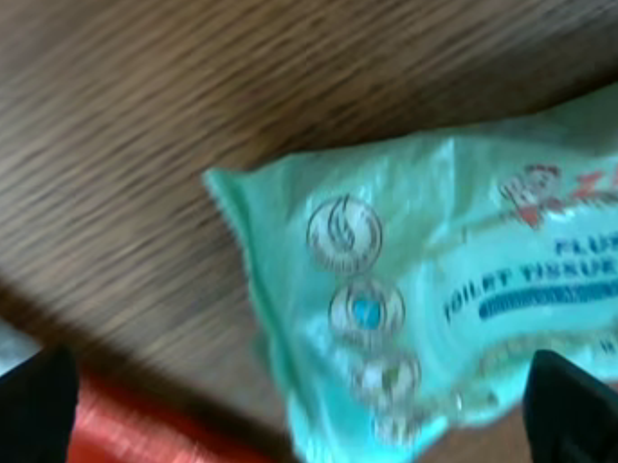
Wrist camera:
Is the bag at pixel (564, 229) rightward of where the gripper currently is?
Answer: Yep.
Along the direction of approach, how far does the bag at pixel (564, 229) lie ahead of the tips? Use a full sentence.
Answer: Projected onto the approach axis, the distance from the fingertips to the bag at pixel (564, 229) comes to 0.028 metres.
